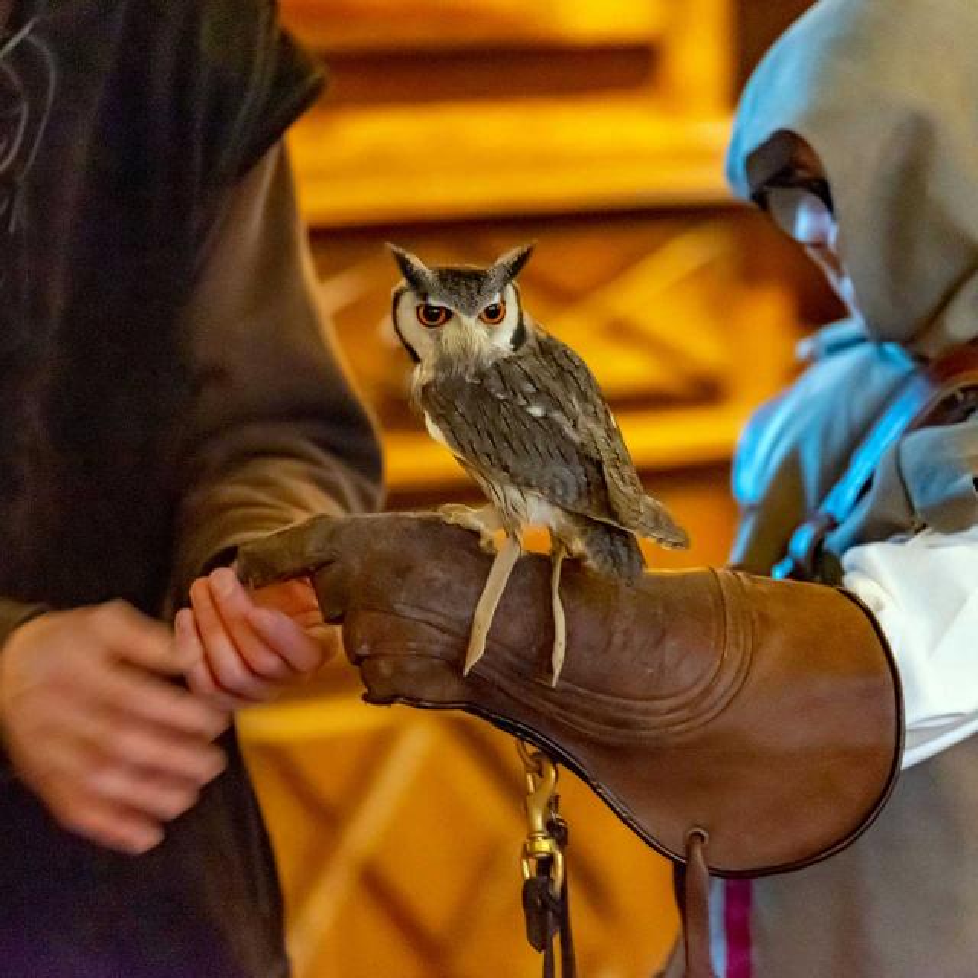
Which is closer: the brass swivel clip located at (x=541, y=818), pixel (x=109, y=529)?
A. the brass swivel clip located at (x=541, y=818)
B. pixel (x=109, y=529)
A

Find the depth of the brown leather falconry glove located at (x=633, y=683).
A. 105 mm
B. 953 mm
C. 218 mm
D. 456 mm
B

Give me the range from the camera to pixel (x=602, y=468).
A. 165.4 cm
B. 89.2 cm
B

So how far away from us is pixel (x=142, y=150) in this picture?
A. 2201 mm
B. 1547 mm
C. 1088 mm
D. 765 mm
C

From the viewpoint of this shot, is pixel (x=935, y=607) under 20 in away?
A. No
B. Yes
A

